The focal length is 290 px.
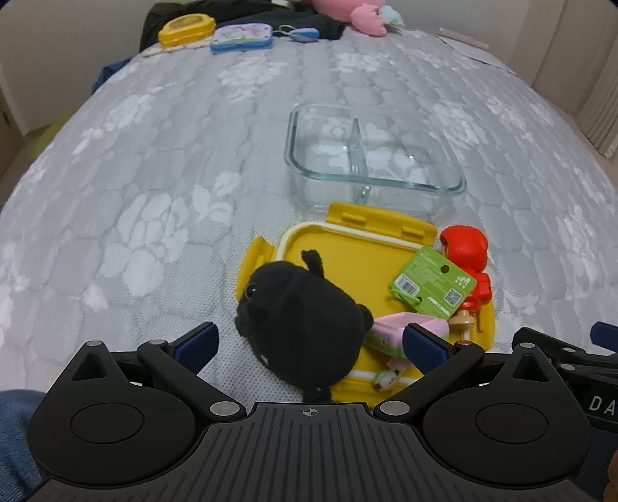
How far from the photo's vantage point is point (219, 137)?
35.4 centimetres

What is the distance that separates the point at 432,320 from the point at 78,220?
0.383 metres

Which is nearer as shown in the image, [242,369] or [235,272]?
[242,369]

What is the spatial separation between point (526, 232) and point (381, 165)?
222 millimetres

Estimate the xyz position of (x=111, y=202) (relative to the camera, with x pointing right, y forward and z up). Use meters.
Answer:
(-0.237, 0.284, 0.063)

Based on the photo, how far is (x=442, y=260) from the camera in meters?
0.224

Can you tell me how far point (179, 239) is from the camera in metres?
0.264

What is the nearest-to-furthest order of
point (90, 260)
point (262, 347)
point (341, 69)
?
1. point (262, 347)
2. point (90, 260)
3. point (341, 69)

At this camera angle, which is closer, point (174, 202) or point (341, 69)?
point (174, 202)

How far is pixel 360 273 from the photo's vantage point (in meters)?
0.258

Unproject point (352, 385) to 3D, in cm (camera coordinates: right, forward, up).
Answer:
(3.2, 19.9, -9.7)

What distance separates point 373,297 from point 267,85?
0.413m

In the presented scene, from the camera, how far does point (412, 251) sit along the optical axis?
27.3 centimetres

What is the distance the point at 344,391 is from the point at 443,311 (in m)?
0.097

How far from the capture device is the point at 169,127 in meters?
0.366

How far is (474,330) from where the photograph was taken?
0.231 metres

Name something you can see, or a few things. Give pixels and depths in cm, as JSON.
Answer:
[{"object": "pink packet", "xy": [390, 328], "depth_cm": 18.1}, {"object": "yellow lid", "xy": [347, 254], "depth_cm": 26.7}]

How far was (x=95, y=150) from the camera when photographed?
33.6cm
